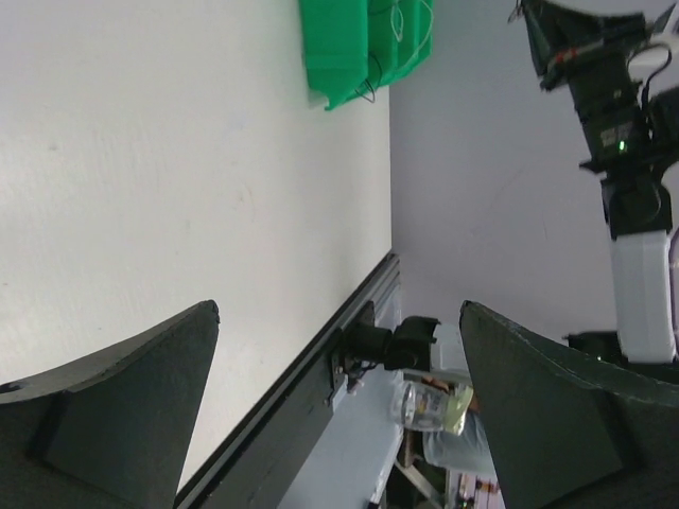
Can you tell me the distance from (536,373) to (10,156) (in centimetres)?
27.0

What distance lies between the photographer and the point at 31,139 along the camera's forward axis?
231 mm

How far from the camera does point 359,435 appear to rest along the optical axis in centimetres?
82.4

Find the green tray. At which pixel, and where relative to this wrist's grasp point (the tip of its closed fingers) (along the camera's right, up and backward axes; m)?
[350,53], offset (0.011, 0.253, -0.320)

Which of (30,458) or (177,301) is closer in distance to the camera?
(30,458)

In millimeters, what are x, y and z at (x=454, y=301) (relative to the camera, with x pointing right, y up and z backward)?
(264, -95, -978)

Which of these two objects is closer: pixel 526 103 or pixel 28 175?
pixel 28 175

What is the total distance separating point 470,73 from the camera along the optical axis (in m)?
0.795

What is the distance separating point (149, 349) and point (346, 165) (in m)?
0.578

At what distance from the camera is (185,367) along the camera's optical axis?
0.117 meters

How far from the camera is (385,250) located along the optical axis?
2.918 feet

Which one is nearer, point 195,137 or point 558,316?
point 195,137

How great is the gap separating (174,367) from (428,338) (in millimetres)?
588

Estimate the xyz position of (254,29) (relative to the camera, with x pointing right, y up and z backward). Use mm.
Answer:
(-86, 226, -403)

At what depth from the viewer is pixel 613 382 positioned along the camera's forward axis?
75 millimetres

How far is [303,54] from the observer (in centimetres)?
49.2

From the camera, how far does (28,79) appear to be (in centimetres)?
22.6

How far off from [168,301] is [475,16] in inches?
29.46
